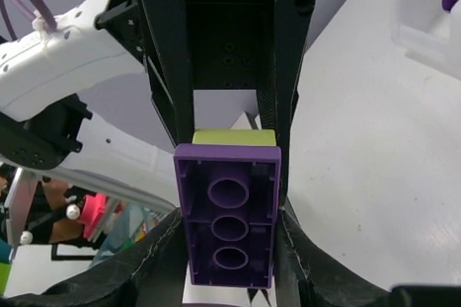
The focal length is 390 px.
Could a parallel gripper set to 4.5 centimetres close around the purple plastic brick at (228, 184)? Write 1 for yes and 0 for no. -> 1
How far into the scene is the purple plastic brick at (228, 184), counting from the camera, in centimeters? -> around 12.6 centimetres
